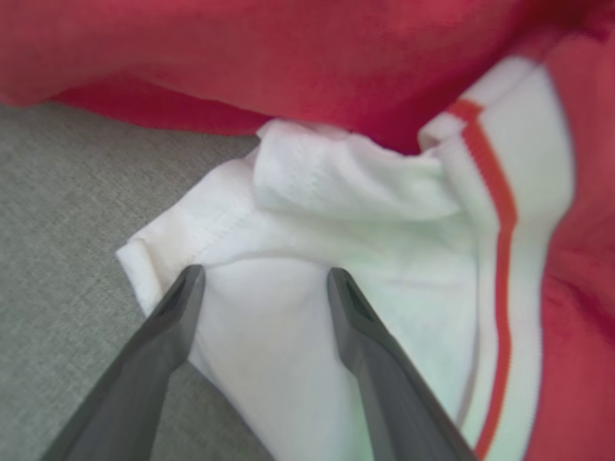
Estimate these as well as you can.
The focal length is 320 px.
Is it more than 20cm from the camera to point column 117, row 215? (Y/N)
N
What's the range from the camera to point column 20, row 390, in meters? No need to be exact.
about 0.07m
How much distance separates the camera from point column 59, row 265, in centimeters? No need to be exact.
about 8cm
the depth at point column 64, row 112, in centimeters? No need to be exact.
about 10cm
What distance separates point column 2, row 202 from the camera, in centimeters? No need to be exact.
about 8cm
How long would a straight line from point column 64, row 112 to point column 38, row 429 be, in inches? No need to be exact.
about 4in
